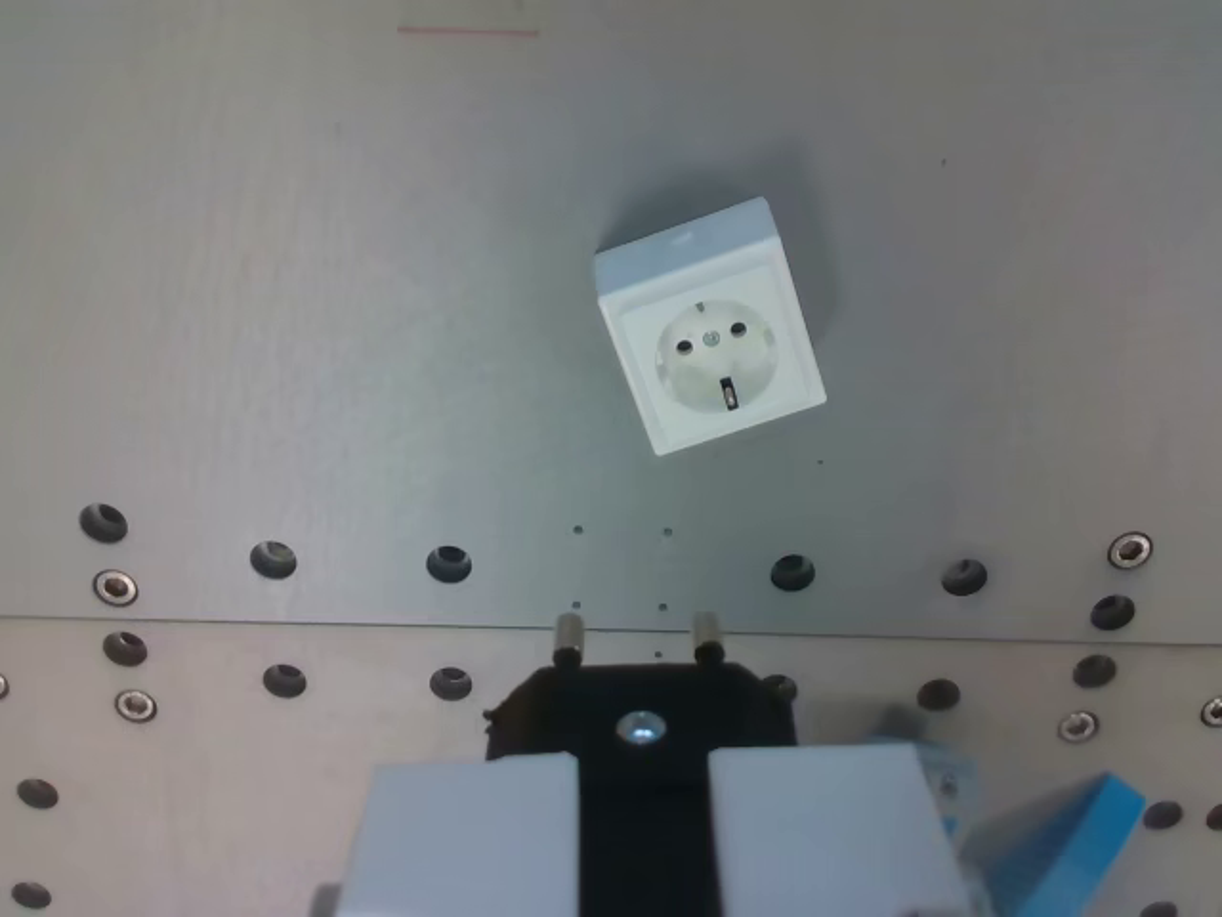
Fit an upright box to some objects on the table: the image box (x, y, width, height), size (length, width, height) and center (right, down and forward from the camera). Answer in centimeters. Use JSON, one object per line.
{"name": "white power socket", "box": [594, 199, 233, 256], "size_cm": [6.2, 6.0, 5.1], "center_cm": [3.3, -4.7, 39.4]}

